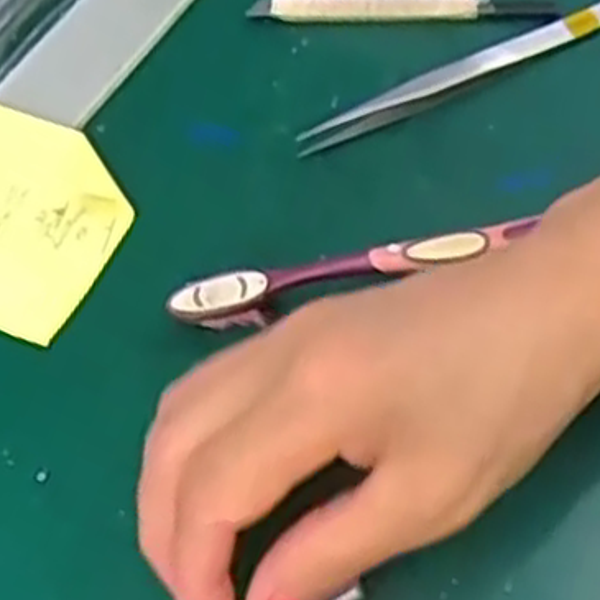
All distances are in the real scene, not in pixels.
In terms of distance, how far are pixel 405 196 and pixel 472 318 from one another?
0.117m

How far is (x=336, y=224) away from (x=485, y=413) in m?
0.128

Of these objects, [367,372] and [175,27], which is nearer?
[367,372]

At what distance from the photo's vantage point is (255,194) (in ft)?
1.266

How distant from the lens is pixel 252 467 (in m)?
0.267

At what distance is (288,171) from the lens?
0.387 metres

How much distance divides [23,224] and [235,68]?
0.304 feet

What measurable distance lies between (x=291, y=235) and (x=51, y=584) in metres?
0.128

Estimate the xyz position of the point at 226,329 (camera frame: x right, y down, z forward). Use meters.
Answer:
(-0.022, 0.009, 0.357)

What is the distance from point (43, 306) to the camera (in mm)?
376

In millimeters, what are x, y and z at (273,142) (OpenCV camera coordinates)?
(-9, -55, 392)

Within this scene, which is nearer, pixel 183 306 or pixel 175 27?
pixel 183 306

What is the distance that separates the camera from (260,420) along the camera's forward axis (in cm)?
26.7

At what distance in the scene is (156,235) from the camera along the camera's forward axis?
382mm

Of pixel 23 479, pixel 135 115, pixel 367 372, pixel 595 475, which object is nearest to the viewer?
pixel 367 372

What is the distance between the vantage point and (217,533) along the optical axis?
26.9 centimetres

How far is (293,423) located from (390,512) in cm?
3.2

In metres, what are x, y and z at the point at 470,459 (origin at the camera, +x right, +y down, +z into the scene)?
(0.041, 0.038, 0.266)

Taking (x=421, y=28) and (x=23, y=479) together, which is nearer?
(x=23, y=479)

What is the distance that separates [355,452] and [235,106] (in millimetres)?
177

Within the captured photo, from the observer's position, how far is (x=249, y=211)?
383mm

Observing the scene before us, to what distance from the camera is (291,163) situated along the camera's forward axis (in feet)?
1.272

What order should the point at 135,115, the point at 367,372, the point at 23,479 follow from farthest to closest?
the point at 135,115, the point at 23,479, the point at 367,372
